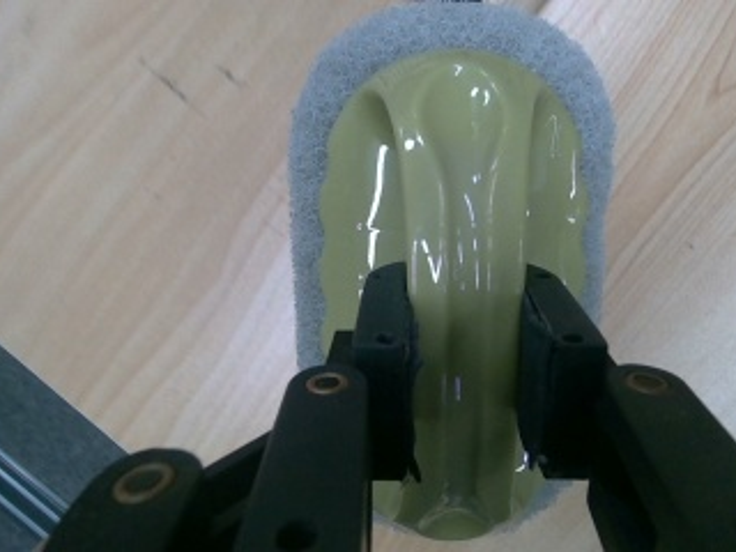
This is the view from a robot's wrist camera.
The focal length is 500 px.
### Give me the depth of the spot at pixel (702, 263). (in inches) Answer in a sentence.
The camera sees the spot at pixel (702, 263) at a depth of 7.6 in.

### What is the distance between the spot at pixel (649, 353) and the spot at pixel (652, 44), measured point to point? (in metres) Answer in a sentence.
The Euclidean distance from the spot at pixel (649, 353) to the spot at pixel (652, 44) measures 0.126 m.

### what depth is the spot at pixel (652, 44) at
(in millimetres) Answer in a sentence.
The camera sees the spot at pixel (652, 44) at a depth of 193 mm.

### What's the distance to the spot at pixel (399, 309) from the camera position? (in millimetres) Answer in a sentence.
The spot at pixel (399, 309) appears at a camera distance of 84 mm.

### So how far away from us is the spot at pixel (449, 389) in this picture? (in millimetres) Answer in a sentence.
The spot at pixel (449, 389) is at a depth of 89 mm.

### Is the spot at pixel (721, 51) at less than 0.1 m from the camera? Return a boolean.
False

